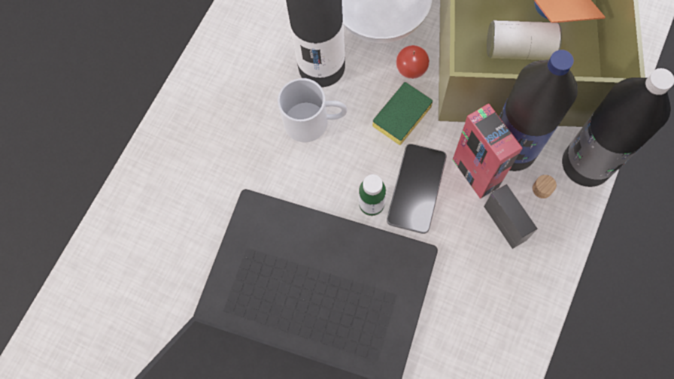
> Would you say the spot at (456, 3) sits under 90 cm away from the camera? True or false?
false
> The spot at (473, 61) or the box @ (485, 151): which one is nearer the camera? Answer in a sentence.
Looking at the spot at (473, 61) and the box @ (485, 151), the camera sits closer to the box @ (485, 151).
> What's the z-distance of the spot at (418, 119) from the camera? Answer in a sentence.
Relative to the camera, the spot at (418, 119) sits at a depth of 119.0 cm.
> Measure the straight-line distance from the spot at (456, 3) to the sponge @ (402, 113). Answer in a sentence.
The distance of the spot at (456, 3) from the sponge @ (402, 113) is about 26.5 cm.
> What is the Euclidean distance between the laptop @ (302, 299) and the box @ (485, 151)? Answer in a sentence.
Measured in 3D, the distance from the laptop @ (302, 299) to the box @ (485, 151) is 37.9 cm.
